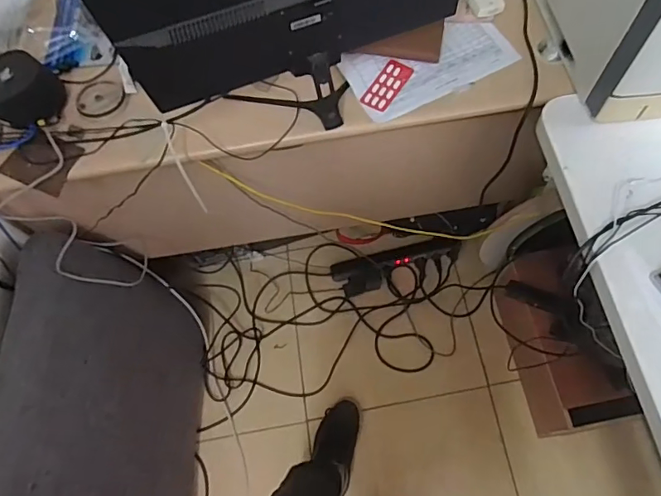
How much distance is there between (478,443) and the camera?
4.325 ft

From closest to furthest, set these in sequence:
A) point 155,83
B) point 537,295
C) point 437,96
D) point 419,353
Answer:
point 155,83
point 437,96
point 537,295
point 419,353

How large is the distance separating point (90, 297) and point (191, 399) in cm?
45.7

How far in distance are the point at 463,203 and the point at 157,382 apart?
0.869 metres

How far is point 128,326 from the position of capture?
1142 mm

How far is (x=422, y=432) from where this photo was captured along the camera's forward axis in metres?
1.343

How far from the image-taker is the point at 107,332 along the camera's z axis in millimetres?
1070

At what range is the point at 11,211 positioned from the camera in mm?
1011

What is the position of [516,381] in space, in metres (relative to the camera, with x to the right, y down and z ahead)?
(0.512, 0.365, 1.344)

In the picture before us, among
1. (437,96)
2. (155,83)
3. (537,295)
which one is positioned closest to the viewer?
(155,83)

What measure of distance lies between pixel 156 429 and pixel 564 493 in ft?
3.311

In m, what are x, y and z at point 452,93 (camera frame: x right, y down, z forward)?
(0.213, -0.270, 0.834)

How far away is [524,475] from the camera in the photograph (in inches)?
50.11

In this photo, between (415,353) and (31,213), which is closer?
(31,213)

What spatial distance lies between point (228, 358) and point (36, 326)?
573 mm

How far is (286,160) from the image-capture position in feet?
4.038

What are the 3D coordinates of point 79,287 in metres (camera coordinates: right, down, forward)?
(-0.492, 0.077, 1.015)

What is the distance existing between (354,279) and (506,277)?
1.458ft

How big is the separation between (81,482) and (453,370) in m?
0.912

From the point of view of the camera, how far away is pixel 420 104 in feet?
2.718

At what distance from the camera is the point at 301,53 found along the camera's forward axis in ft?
2.367

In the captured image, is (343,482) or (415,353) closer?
(343,482)

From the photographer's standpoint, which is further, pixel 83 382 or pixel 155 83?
pixel 83 382
